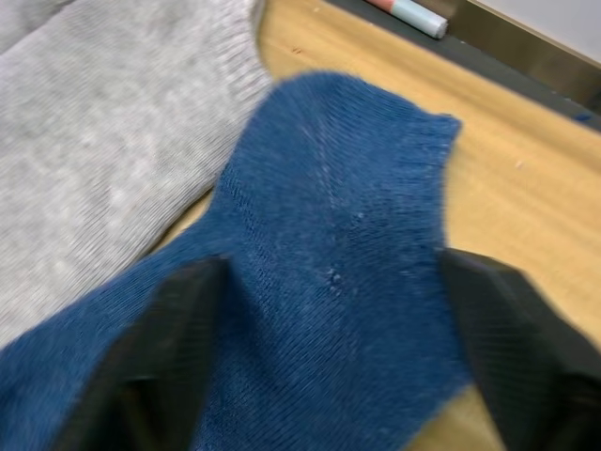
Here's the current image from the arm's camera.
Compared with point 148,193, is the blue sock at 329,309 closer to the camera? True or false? true
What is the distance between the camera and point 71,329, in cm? In camera coordinates, point 71,329 has a depth of 9.8 cm.
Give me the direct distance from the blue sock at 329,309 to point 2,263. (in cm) The vector from the blue sock at 329,309 to point 2,263 has a length of 10.2 cm.
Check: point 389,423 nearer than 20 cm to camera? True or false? true
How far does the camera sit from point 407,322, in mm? Point 407,322 is at a depth of 98 mm.
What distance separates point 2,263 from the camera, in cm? From the viewpoint of this photo, point 2,263 is 11.3 cm away.
